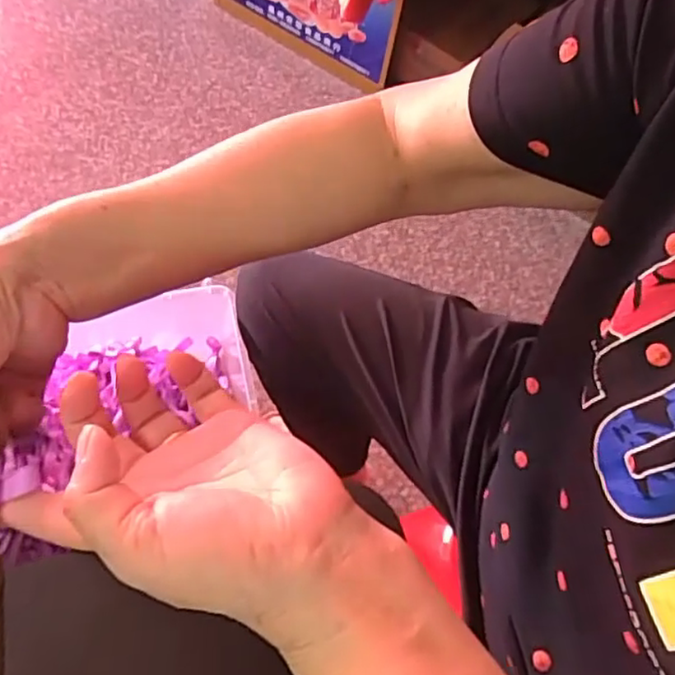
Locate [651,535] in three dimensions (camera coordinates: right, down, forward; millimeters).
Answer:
(125, 76, 263)

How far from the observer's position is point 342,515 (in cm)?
25.5

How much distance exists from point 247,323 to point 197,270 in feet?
1.141

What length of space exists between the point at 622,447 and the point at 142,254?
0.246 m

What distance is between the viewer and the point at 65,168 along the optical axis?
1330 mm

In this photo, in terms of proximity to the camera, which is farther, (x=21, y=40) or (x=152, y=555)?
(x=21, y=40)

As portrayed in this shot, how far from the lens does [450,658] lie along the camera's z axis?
0.794 ft

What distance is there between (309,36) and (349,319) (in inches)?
49.31

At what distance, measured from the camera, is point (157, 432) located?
0.305 m

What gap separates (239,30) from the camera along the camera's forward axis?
1.682m

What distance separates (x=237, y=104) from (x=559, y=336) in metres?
1.355

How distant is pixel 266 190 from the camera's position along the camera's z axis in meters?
0.334

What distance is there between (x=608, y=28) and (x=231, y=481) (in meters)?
0.237

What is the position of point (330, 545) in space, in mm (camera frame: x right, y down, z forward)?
(-2, 73, 244)

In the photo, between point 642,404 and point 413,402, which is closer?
point 642,404

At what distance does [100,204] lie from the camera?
0.316 metres

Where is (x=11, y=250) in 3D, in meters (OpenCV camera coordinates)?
(-0.155, -0.043, 0.296)

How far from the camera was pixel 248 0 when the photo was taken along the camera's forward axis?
1.634 meters

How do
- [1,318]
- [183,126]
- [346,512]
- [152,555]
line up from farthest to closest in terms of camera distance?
[183,126] → [1,318] → [346,512] → [152,555]

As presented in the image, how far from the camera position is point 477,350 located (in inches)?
22.42

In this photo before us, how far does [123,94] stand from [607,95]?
58.30 inches

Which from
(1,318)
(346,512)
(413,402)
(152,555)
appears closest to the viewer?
(152,555)
